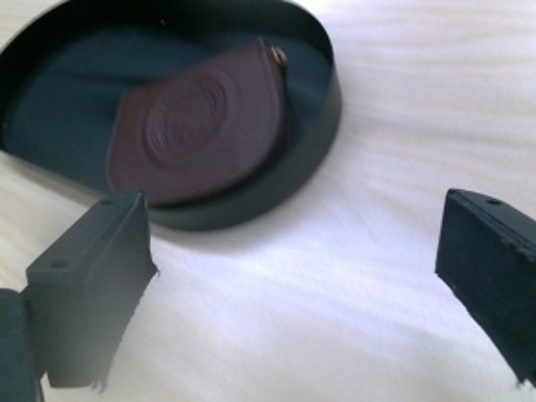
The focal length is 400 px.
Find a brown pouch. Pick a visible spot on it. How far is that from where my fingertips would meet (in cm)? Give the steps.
Where the fingertips would meet: at (289, 210), depth ≈ 11.2 cm
Brown pouch: at (197, 127), depth ≈ 21.4 cm
Ahead = object depth - fingertip depth = 21.4 - 11.2 = 10.2 cm
Right of the fingertips ≈ -4.1 cm
Down from the fingertips ≈ -3.8 cm
Total distance = √(ahead² + right² + down²) = √(10.2² + (-4.1)² + (-3.8)²) = 11.6 cm
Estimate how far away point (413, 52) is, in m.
0.230
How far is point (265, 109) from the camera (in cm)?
20.4
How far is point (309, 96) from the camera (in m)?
0.235
